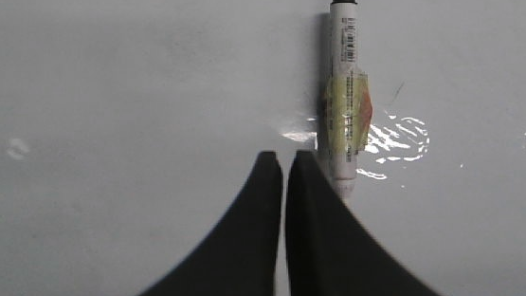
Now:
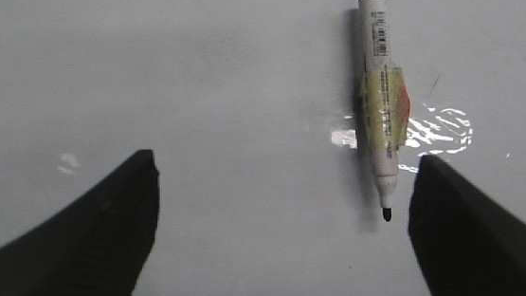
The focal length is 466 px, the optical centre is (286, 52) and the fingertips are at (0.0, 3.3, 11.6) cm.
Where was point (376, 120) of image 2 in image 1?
[339, 124]
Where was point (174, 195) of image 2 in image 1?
[128, 188]
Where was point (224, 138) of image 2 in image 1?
[184, 133]
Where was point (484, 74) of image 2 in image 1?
[445, 86]
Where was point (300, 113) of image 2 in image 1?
[264, 112]
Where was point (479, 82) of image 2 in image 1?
[439, 93]
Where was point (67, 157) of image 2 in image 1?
[17, 142]
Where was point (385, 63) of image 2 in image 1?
[351, 68]
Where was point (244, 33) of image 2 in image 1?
[213, 29]
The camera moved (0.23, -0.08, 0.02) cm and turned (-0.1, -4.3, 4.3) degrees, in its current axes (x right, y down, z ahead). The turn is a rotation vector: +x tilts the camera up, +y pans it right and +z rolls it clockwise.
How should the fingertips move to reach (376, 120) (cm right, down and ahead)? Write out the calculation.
Same point in image 1: (339, 124)
Lens distortion: small
Without the rotation = (339, 124) rotated by (0.1, 4.3, -4.3) degrees = (380, 118)
Disparity in x = 380 - 376 = 4 px, too small to triangulate
Depth by eye ~ 25.6 cm
Right of the camera = (x - centre x) * depth / focal length = (376 - 286) * 25.6 / 466 = 4.9 cm
Down from the camera = (y - centre y) * depth / focal length = (120 - 52) * 25.6 / 466 = 3.7 cm
From the fingertips = (right, down, depth) - fingertips = (4.9, 3.7, 25.6) - (0.0, 3.3, 11.6) = (4.9, 0.4, 14.0) cm
If I closed now, would that point be between the fingertips? no
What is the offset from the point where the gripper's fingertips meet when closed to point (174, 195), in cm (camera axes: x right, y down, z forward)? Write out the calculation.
Same point in image 1: (128, 188)
Lens distortion: small
Without the rotation = (128, 188) rotated by (0.1, 4.3, -4.3) degrees = (176, 194)
Disparity in x = 176 - 174 = 2 px, too small to triangulate
Depth by eye ~ 27.6 cm
Right of the camera = (x - centre x) * depth / focal length = (174 - 286) * 27.6 / 466 = -6.6 cm
Down from the camera = (y - centre y) * depth / focal length = (195 - 52) * 27.6 / 466 = 8.5 cm
From the fingertips = (right, down, depth) - fingertips = (-6.6, 8.5, 27.6) - (0.0, 3.3, 11.6) = (-6.6, 5.2, 16.0) cm
If I closed now, would that point be between the fingertips? no
